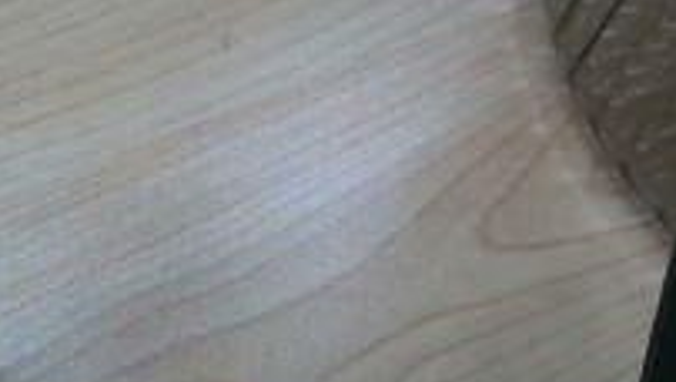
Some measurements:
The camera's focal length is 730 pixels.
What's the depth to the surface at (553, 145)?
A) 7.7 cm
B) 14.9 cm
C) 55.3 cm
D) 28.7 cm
B

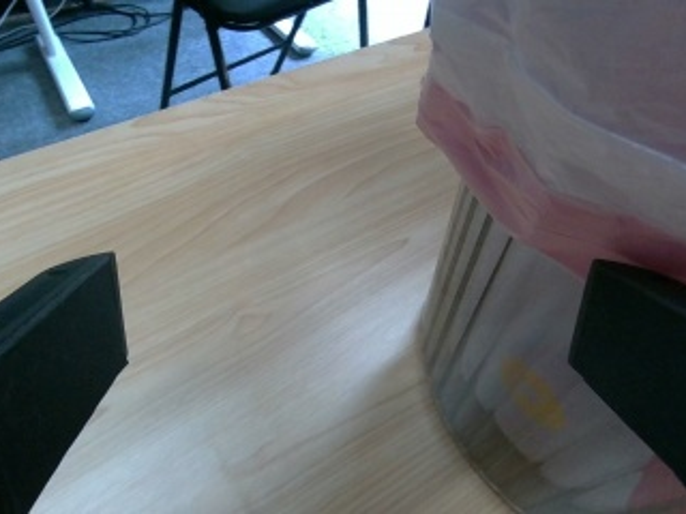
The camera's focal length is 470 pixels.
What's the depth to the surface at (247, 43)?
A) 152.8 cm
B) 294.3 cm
A

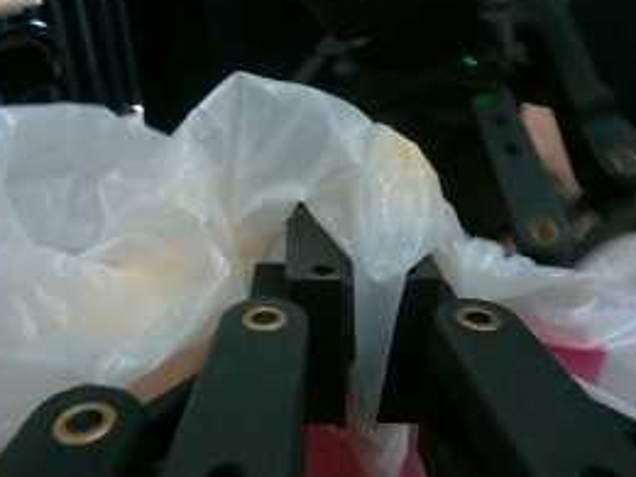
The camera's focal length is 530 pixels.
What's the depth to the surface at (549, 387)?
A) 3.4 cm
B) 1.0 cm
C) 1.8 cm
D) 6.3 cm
D

